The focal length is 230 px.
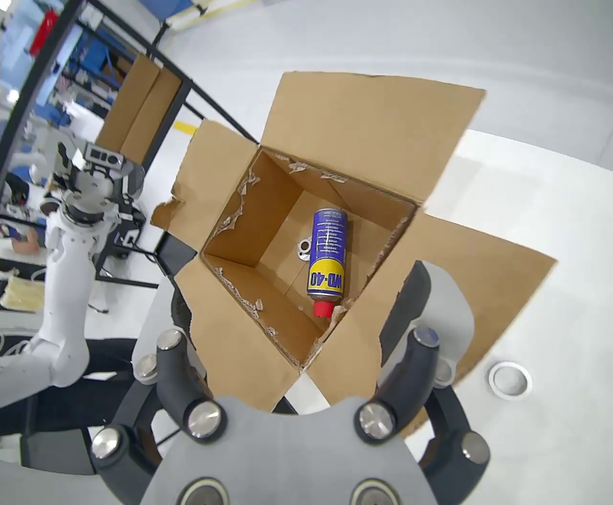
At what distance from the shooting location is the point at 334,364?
0.257m

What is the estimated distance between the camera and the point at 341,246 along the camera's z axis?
411 mm

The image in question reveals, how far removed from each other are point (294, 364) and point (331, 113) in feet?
1.092

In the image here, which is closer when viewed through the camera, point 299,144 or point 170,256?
point 299,144

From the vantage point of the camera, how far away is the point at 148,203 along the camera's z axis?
1933 mm

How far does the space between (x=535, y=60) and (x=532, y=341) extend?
3.879 feet

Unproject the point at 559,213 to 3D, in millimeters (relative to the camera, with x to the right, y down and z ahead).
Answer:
(354, -50, 301)

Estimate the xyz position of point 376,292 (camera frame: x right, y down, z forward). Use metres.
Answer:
(0.077, 0.048, 0.250)

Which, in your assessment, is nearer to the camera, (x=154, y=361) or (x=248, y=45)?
(x=154, y=361)

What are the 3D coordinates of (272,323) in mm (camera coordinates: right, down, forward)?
(-47, 113, 351)

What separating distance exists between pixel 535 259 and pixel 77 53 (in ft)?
13.235

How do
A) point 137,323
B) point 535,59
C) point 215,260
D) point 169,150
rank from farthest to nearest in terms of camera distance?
point 169,150 > point 137,323 > point 535,59 > point 215,260

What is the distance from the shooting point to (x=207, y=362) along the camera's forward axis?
13.05 inches

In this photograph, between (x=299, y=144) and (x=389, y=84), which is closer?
(x=389, y=84)

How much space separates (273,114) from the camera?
391mm

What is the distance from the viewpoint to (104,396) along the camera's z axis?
0.776 metres

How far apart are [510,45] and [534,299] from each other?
1211 millimetres

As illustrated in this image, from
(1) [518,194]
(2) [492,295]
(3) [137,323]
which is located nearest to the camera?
(2) [492,295]

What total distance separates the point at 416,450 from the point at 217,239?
0.469m

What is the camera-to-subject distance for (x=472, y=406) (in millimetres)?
305

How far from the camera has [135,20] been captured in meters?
2.267

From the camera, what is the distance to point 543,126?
0.752 meters

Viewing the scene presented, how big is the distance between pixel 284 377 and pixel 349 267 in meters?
0.227
